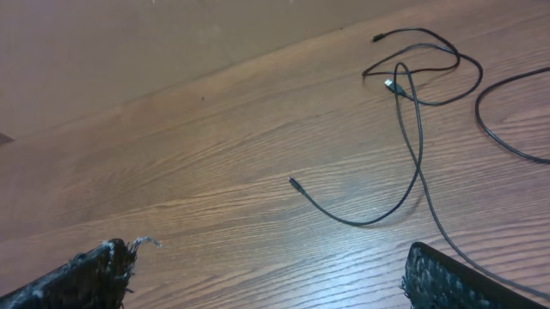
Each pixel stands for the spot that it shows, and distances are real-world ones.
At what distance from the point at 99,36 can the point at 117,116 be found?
0.764 feet

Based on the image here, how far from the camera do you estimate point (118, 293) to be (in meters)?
0.08

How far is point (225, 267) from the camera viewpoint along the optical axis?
1.572 feet

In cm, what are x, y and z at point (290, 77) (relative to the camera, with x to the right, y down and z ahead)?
(4.3, -18.3, 67.5)

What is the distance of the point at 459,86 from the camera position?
51.8 centimetres

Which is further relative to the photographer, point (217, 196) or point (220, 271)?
point (217, 196)

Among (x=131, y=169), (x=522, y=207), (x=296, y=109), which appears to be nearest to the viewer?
(x=522, y=207)

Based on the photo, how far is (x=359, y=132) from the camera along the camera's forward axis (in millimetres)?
534

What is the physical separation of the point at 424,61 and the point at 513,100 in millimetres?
174

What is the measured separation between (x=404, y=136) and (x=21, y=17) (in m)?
0.86

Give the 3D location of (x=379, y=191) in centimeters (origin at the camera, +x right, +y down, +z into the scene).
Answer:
(17.8, 6.5, 46.4)

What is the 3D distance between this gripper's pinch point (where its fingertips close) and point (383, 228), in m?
0.39

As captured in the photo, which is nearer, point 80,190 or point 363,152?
point 363,152

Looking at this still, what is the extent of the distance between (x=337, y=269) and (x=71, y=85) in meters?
0.85

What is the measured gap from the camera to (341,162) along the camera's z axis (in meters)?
0.51

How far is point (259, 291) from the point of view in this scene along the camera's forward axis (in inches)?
17.38

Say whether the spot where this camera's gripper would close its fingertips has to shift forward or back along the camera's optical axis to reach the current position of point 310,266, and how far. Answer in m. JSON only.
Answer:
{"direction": "forward", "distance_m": 0.342}

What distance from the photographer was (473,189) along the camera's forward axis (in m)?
0.42

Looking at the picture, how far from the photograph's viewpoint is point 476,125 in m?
0.47

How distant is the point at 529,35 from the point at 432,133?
0.28 meters

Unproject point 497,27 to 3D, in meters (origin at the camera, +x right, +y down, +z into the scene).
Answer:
(0.457, -0.255, 0.561)

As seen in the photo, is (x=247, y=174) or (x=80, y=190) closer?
(x=247, y=174)

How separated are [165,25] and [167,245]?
0.51 metres

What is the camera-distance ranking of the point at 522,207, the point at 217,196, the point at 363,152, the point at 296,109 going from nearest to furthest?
the point at 522,207, the point at 363,152, the point at 217,196, the point at 296,109

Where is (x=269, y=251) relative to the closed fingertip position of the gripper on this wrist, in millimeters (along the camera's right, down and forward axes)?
(-5, 131, 376)

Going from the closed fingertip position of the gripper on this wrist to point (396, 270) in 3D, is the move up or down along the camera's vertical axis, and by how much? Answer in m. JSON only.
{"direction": "down", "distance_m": 0.134}

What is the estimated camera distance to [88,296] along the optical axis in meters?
0.07
